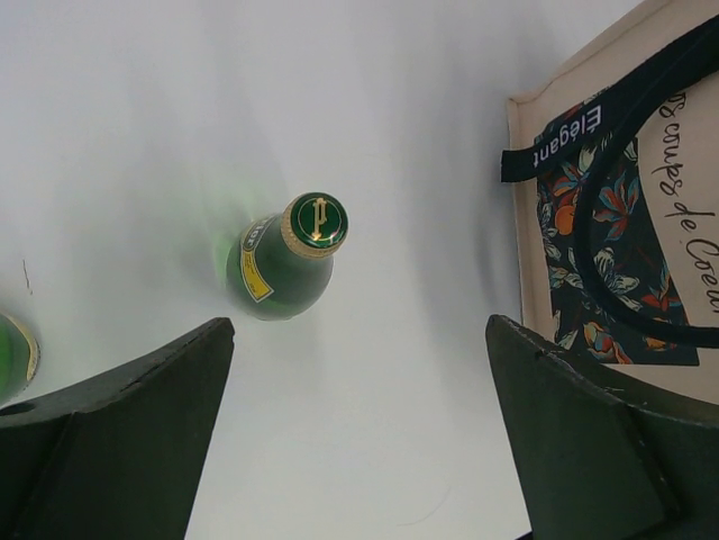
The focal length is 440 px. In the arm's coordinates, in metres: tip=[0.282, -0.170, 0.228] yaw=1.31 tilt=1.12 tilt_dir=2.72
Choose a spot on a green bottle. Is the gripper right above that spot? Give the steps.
Green bottle: at (18, 345)
Going straight down, the gripper lands at: (273, 349)
Offset right in the picture ≈ -0.158 m
Offset up in the picture ≈ -0.002 m
Picture right, in the arm's axes = (cos(yaw), sin(yaw)) = (cos(1.31), sin(1.31)) = (0.258, 0.966)
Picture up, in the arm's axes = (-sin(yaw), cos(yaw)) = (-0.966, 0.258)
Move = offset right × picture right + offset up × picture up = -0.158 × (0.258, 0.966) + (-0.002) × (-0.966, 0.258) = (-0.039, -0.153) m
New position = tip + move = (0.282, -0.170) + (-0.039, -0.153) = (0.243, -0.323) m
Distance to move = √((-0.039)² + (-0.153)²) = 0.158 m
Lined up (within 0.02 m)? 0.158 ≥ 0.02, so no
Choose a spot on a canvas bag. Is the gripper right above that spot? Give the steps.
Canvas bag: at (610, 163)
Going straight down, the gripper lands at: (273, 349)
Offset right in the picture ≈ 0.217 m
Offset up in the picture ≈ 0.128 m
Picture right, in the arm's axes = (cos(yaw), sin(yaw)) = (cos(1.31), sin(1.31)) = (0.258, 0.966)
Picture up, in the arm's axes = (-sin(yaw), cos(yaw)) = (-0.966, 0.258)
Move = offset right × picture right + offset up × picture up = 0.217 × (0.258, 0.966) + 0.128 × (-0.966, 0.258) = (-0.068, 0.243) m
New position = tip + move = (0.282, -0.170) + (-0.068, 0.243) = (0.214, 0.073) m
Distance to move = √((-0.068)² + 0.243²) = 0.252 m
Lined up (within 0.02 m)? 0.252 ≥ 0.02, so no
